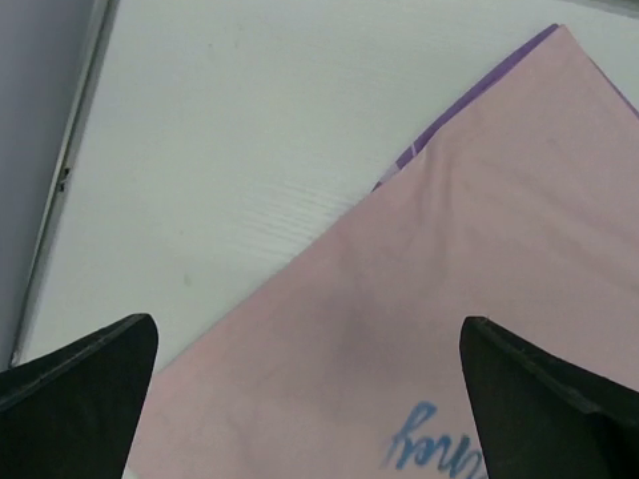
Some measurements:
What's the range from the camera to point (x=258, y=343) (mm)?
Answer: 347
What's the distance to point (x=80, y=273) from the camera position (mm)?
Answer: 365
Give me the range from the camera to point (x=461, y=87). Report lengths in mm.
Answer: 345
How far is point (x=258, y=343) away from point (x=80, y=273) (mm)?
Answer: 137
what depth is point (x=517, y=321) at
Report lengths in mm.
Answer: 330
